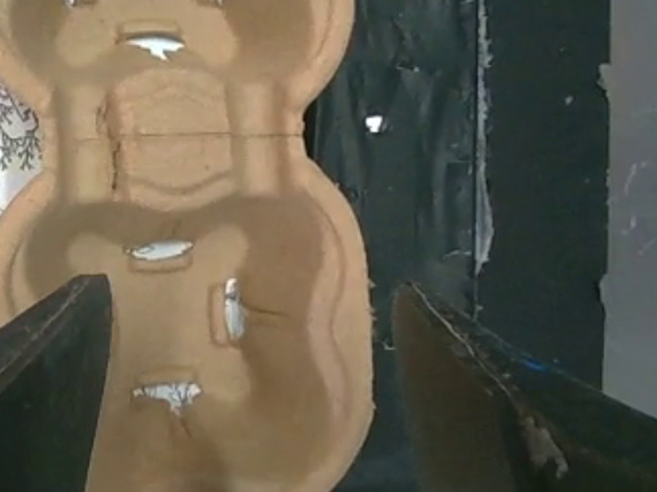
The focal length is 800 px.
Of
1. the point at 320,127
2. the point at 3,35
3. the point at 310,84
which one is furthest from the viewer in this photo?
the point at 320,127

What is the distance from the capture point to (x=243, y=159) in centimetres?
21.7

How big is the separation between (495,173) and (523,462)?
219mm

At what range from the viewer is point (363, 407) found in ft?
0.752

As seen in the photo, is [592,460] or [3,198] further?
[3,198]

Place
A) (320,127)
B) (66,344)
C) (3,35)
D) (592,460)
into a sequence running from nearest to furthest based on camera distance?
1. (592,460)
2. (66,344)
3. (3,35)
4. (320,127)

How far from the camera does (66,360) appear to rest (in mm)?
116

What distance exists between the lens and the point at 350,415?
0.228m

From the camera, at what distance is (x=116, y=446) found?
22.3 centimetres

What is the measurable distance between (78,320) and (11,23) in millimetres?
108

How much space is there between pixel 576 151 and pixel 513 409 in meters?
0.234

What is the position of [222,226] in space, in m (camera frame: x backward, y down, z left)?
(-0.253, -0.006, 0.034)

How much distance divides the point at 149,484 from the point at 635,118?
22.4 centimetres

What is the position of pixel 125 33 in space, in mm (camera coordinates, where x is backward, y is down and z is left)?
(-241, -66, 63)

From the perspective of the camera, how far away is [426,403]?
0.126 metres

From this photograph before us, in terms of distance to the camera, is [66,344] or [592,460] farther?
[66,344]

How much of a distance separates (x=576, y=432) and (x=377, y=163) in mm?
202

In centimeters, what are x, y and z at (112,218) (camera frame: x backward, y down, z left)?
(-22.3, -0.8, 6.1)

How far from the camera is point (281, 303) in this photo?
24.1cm

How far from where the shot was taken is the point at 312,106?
10.62 inches

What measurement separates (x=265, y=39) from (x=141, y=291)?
0.087m

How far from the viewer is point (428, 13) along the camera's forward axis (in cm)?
28.1

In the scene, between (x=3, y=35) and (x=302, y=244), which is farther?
(x=302, y=244)
